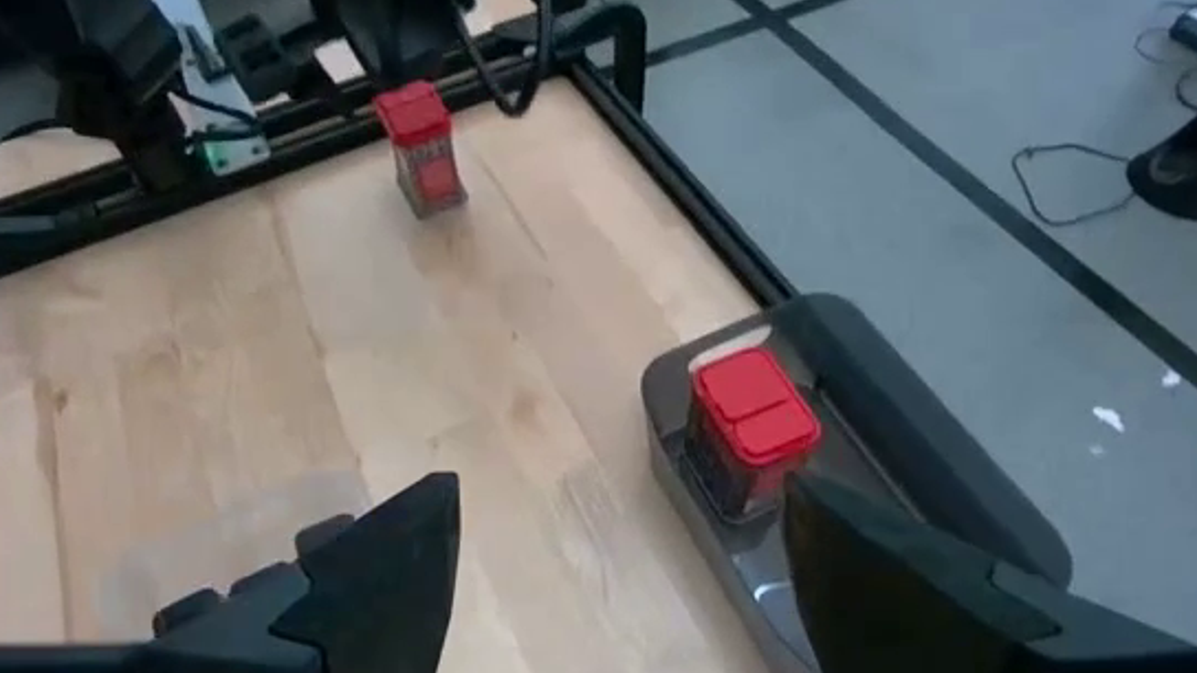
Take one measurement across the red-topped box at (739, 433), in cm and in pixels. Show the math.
Actual size ≈ 6.9 cm
Edges: (691, 464), (799, 396)
Size in the image = √((799 - 691)² + (464 - 396)²) = 128 px
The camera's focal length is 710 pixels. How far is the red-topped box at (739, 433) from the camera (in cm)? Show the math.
Distance from the camera = focal length · actual size / size in the image = 710 · 6.9 / 128 = 38.3 cm
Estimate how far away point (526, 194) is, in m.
0.593
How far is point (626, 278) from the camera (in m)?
0.537
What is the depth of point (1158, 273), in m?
1.526
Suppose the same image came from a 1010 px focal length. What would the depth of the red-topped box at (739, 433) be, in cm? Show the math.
Distance from the camera = focal length · actual size / size in the image = 1010 · 6.9 / 128 = 54.4 cm
